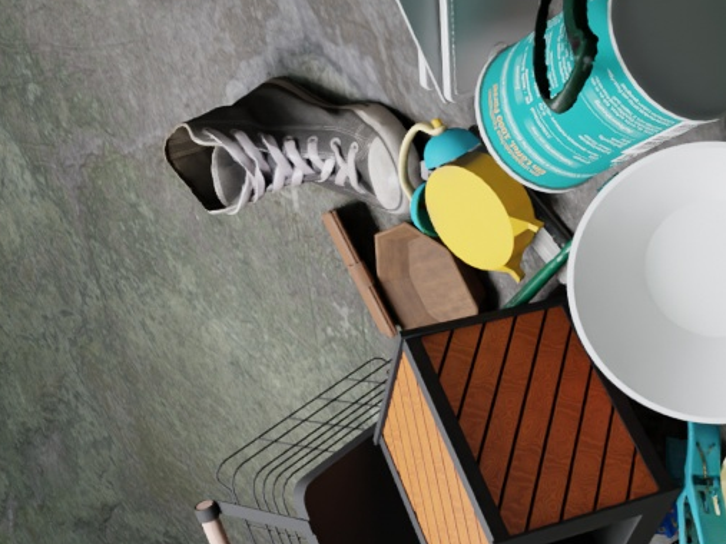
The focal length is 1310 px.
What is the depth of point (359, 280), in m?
1.145
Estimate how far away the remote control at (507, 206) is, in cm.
96.1
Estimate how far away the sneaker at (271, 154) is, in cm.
106.4
